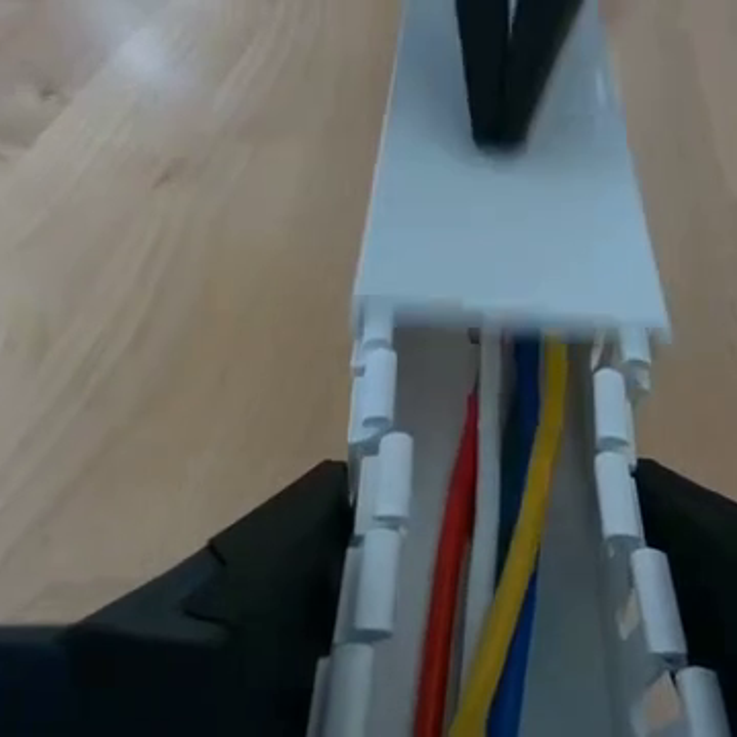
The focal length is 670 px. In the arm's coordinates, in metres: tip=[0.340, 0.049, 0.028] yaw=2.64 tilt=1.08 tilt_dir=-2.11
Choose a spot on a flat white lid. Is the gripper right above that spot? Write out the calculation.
Flat white lid: at (512, 226)
Spot straight below the gripper: (482, 539)
Offset right in the picture ≈ 0.001 m
Offset up in the picture ≈ 0.039 m
Picture right, in the arm's axes = (cos(yaw), sin(yaw)) = (cos(2.64), sin(2.64)) = (-0.877, 0.481)
Picture up, in the arm's axes = (-sin(yaw), cos(yaw)) = (-0.481, -0.877)
Move = offset right × picture right + offset up × picture up = 0.001 × (-0.877, 0.481) + 0.039 × (-0.481, -0.877) = (-0.020, -0.034) m
Target = tip + move = (0.340, 0.049) + (-0.020, -0.034) = (0.320, 0.015) m
Length of the move = √((-0.020)² + (-0.034)²) = 0.039 m
Lined up (within 0.02 m)? 0.039 ≥ 0.02, so no
